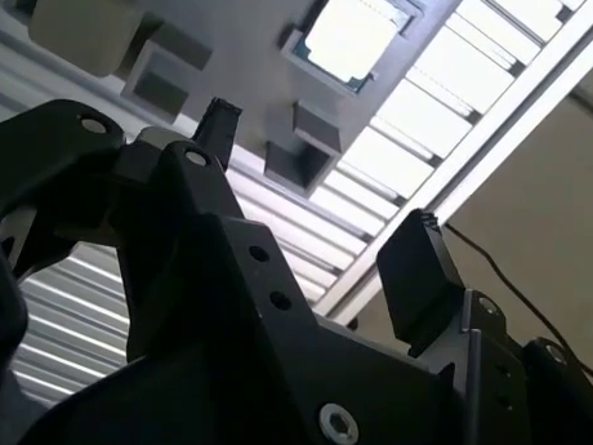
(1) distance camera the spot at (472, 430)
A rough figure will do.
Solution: 3 in
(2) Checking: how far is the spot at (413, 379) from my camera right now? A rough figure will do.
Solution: 3 in
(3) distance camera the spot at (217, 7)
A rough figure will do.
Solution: 11 in
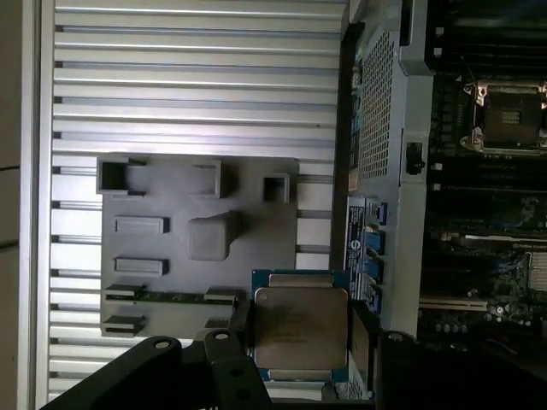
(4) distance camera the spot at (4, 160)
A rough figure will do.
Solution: 49 in
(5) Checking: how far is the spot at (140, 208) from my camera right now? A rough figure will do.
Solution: 15 in
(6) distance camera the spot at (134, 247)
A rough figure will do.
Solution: 15 in
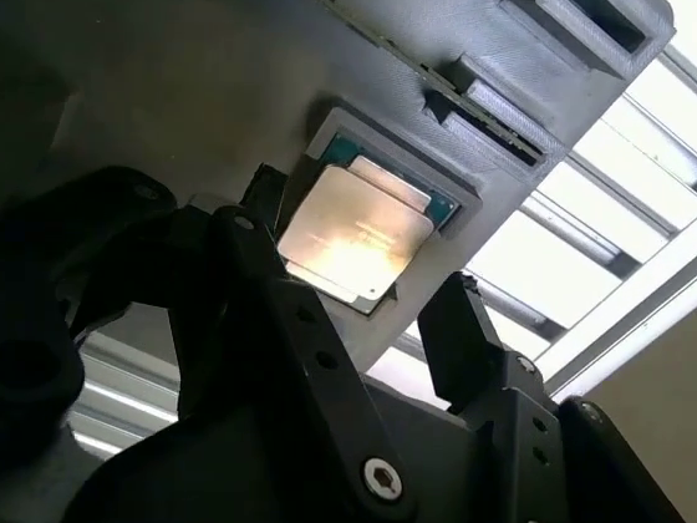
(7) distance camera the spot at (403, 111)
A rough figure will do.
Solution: 6 in
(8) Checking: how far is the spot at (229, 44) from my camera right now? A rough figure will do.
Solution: 6 in
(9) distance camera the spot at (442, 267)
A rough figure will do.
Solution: 7 in
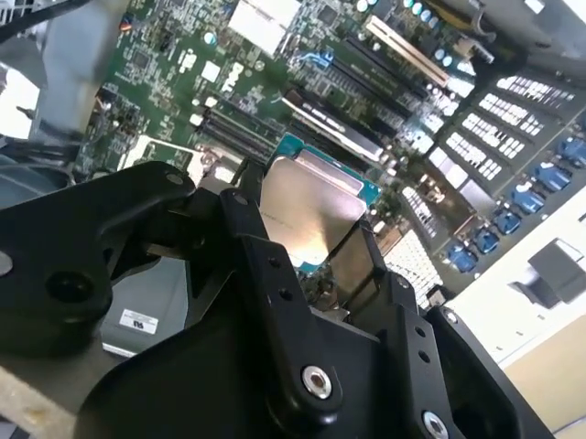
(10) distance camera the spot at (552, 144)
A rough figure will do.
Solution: 9 in
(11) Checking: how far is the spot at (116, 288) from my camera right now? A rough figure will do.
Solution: 13 in
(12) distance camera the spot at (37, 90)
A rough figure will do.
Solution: 9 in
